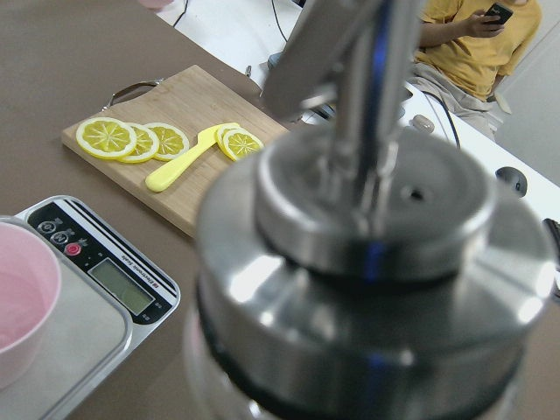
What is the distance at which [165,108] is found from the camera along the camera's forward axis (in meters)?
0.493

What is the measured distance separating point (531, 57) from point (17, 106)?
228.0 centimetres

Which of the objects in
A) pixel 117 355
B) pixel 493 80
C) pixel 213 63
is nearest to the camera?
pixel 117 355

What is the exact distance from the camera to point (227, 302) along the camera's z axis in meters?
0.129

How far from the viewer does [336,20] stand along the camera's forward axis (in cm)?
10.8

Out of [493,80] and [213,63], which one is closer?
[213,63]

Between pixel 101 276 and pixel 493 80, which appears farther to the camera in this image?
pixel 493 80

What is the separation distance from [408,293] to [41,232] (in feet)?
1.012

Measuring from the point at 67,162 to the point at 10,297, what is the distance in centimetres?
19.1

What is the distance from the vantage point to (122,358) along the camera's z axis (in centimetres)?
29.1

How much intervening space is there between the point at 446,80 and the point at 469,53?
14.3 centimetres

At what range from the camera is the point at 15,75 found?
0.451m

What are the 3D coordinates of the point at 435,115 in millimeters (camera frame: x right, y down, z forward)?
(415, -250, 1089)

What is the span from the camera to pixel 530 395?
46.1cm

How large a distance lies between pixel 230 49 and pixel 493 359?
2.924ft

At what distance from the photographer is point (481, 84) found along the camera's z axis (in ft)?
5.605

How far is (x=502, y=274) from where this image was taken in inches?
5.05

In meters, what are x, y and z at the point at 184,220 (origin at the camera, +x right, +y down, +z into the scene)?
(-0.096, 0.011, 0.401)

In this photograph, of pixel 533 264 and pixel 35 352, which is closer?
pixel 533 264

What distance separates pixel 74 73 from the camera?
1.613 ft

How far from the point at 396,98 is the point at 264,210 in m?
0.054

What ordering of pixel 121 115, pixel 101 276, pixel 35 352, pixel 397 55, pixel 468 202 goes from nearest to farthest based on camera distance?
pixel 397 55, pixel 468 202, pixel 35 352, pixel 101 276, pixel 121 115

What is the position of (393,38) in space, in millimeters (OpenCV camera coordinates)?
(29, -45, 106)
